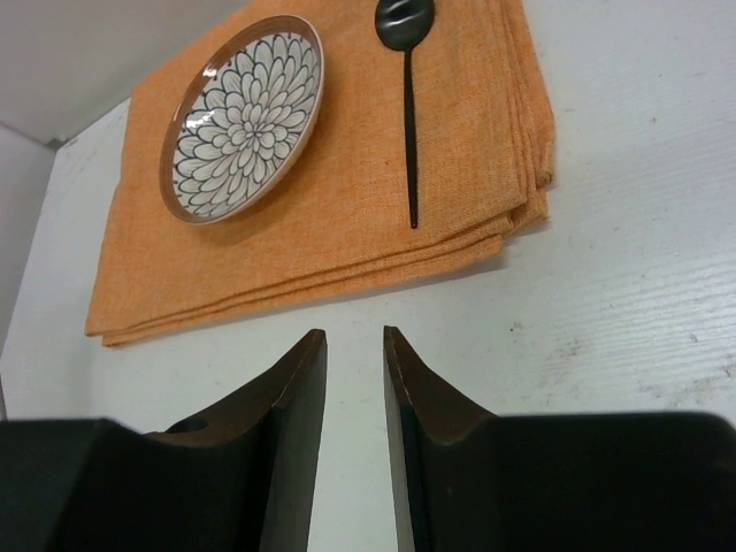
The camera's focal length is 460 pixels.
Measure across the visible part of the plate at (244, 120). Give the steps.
True size ~ 20.0 cm
Edges: (179, 217), (309, 23)
Size in the image = sqrt((309 - 179)**2 + (217 - 23)**2) = 234 px
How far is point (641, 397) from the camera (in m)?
0.211
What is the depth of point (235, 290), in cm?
36.0
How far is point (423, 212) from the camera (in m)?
0.292
